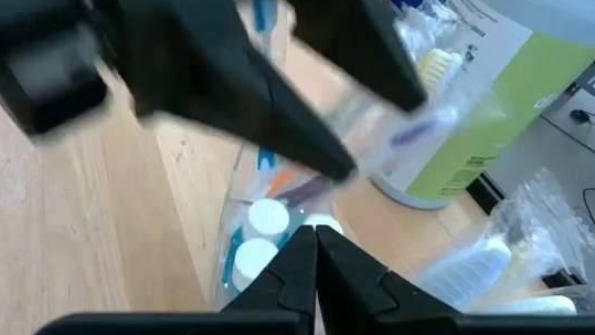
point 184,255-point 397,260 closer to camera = point 184,255
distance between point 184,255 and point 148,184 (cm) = 7.4
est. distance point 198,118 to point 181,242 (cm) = 16.7
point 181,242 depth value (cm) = 26.9
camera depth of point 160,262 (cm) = 25.4
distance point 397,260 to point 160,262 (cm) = 19.7
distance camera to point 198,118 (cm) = 12.9
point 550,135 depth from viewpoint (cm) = 227.6
